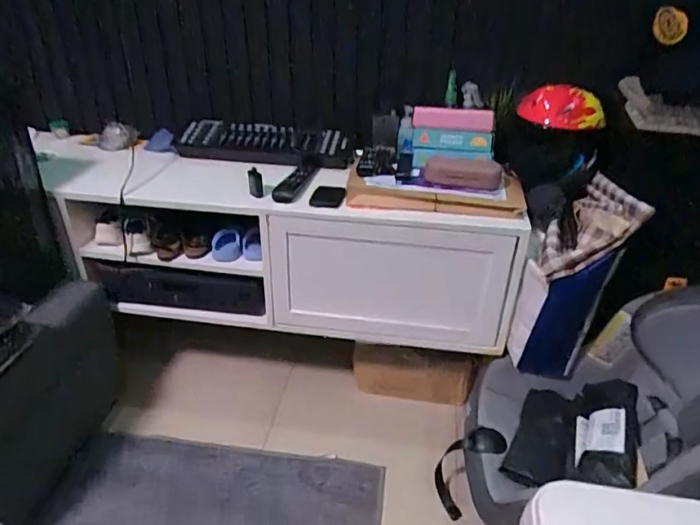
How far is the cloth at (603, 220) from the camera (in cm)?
108.5
